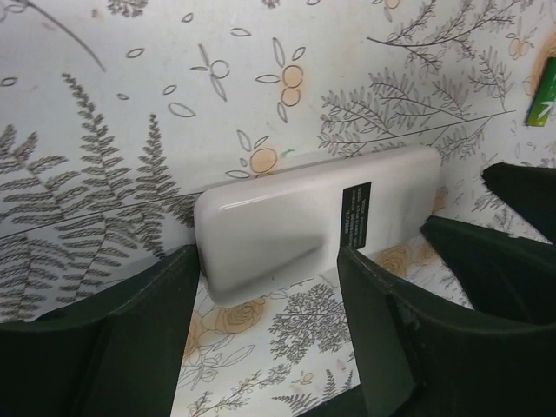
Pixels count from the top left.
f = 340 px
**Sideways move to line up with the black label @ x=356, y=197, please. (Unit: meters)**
For the black label @ x=356, y=197: 0.041m to the right.

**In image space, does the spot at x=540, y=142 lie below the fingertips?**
No.

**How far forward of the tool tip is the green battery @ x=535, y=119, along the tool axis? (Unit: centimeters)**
Close to 11.1cm.

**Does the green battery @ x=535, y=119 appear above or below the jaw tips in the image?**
The green battery @ x=535, y=119 appears above the jaw tips in the image.

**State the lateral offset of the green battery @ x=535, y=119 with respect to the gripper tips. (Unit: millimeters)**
Close to 178mm to the right.

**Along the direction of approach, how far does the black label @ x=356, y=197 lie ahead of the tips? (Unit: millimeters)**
The black label @ x=356, y=197 is 24mm ahead.

